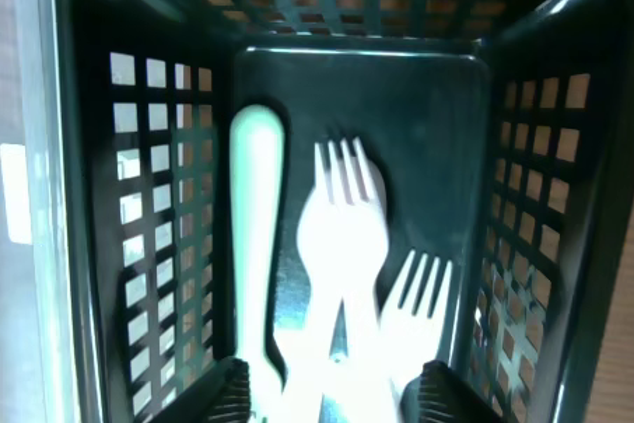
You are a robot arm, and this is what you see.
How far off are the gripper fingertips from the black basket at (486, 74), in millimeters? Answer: around 130 mm
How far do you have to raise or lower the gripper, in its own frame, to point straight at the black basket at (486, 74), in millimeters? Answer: up: 53 mm
